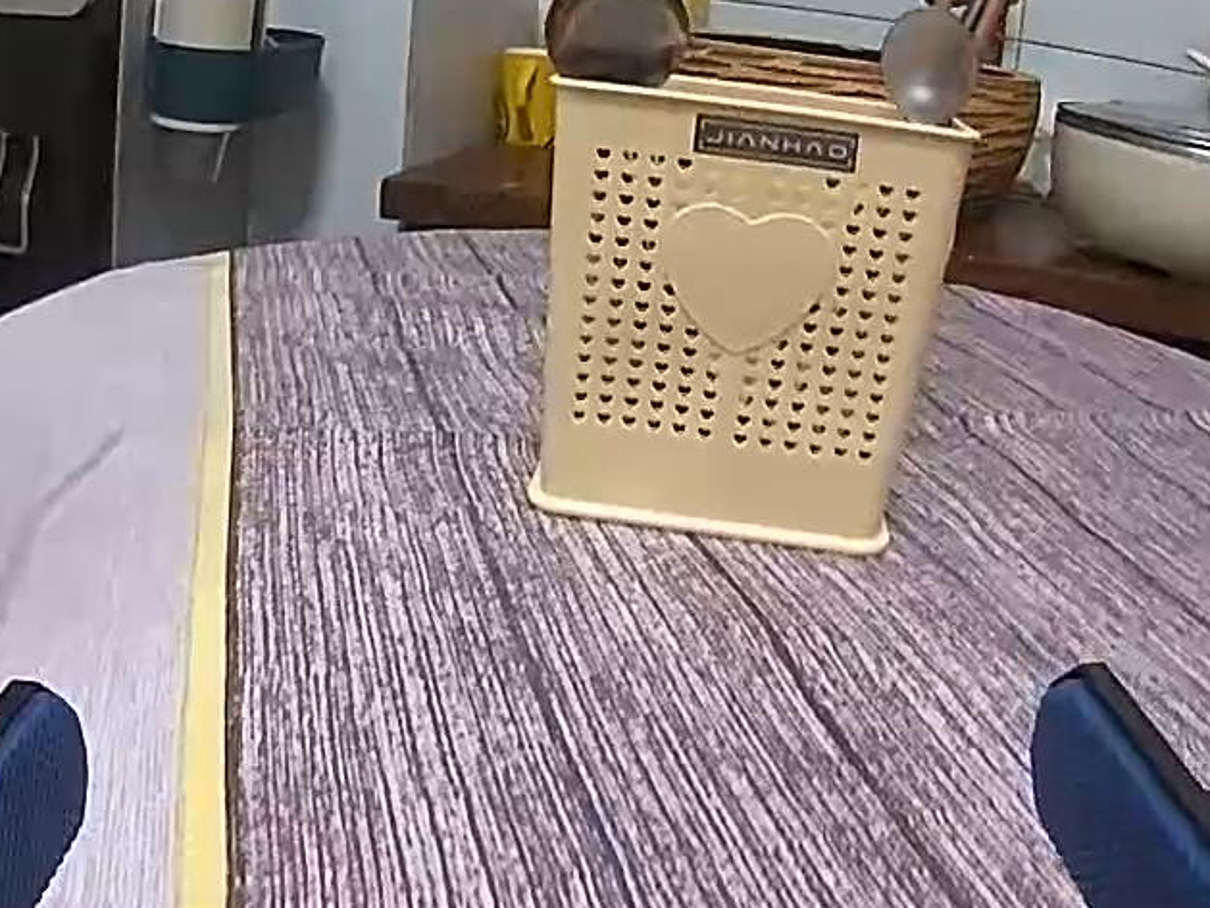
If the metal spoon @ (930, 62) is going to bump into the dark wooden spoon @ (612, 20) by moving sideways, it has to move which way in the picture, left or right?
1. right
2. left
Answer: 2
To approach the dark wooden spoon @ (612, 20) from the side away from the metal spoon @ (930, 62), do I come in from the right or left, in the camera view?
1. left
2. right
Answer: 1
